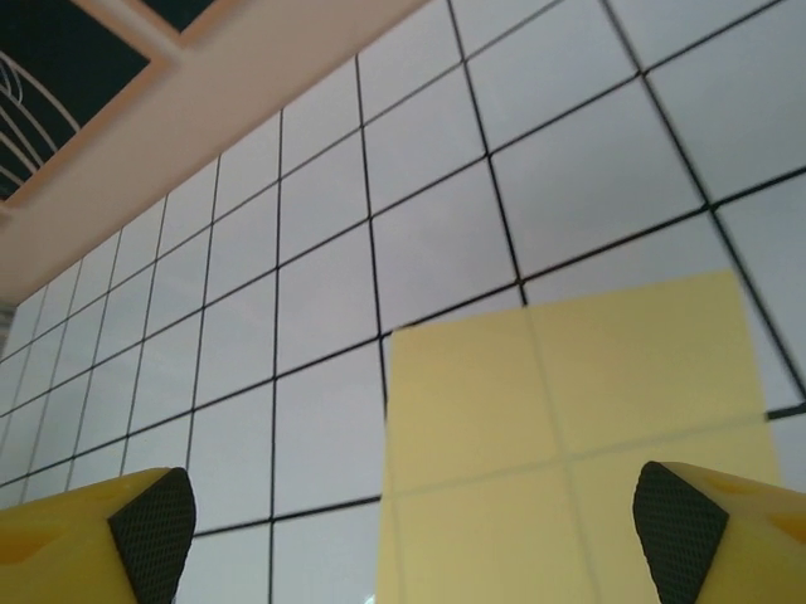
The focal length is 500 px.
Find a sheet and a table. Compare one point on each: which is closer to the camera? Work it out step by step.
Sheet: at (567, 428), depth ≈ 24.2 cm
Table: at (315, 290), depth ≈ 38.4 cm
Compare the depths: 24.2 < 38.4
Closer to the camera: sheet
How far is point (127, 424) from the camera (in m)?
0.473
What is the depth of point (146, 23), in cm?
43.1
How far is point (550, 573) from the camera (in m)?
0.223
